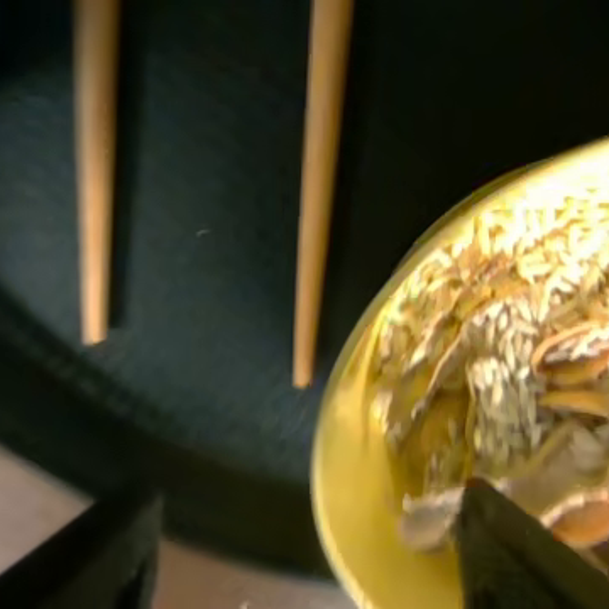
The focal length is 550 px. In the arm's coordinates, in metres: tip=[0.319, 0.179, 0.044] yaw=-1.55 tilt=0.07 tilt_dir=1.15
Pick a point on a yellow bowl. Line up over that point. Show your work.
Yellow bowl: at (359, 457)
Where the gripper would land: (318, 365)
Gap right in the image ≈ 0.010 m
Gap up in the image ≈ -0.005 m
Image right, in the arm's axes = (cos(yaw), sin(yaw)) = (cos(-1.55), sin(-1.55)) = (0.021, -1.000)
Image up, in the arm's axes = (-sin(yaw), cos(yaw)) = (1.000, 0.021)
Move = gap right × image right + gap up × image up = 0.010 × (0.021, -1.000) + (-0.005) × (1.000, 0.021) = (-0.005, -0.010) m
New position = tip + move = (0.319, 0.179) + (-0.005, -0.010) = (0.314, 0.169) m
Length of the move = √((-0.005)² + (-0.010)²) = 0.011 m
Lined up to begin with (within 0.02 m)? 0.011 < 0.02, so yes
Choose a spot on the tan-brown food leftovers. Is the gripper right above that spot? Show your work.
Tan-brown food leftovers: at (599, 339)
Where the gripper would land: (318, 365)
Gap right in the image ≈ 0.058 m
Gap up in the image ≈ 0.019 m
Image right, in the arm's axes = (cos(yaw), sin(yaw)) = (cos(-1.55), sin(-1.55)) = (0.021, -1.000)
Image up, in the arm's axes = (-sin(yaw), cos(yaw)) = (1.000, 0.021)
Move = gap right × image right + gap up × image up = 0.058 × (0.021, -1.000) + 0.019 × (1.000, 0.021) = (0.020, -0.058) m
New position = tip + move = (0.319, 0.179) + (0.020, -0.058) = (0.339, 0.121) m
Length of the move = √(0.020² + (-0.058)²) = 0.061 m
Lined up (within 0.02 m)? 0.061 ≥ 0.02, so no
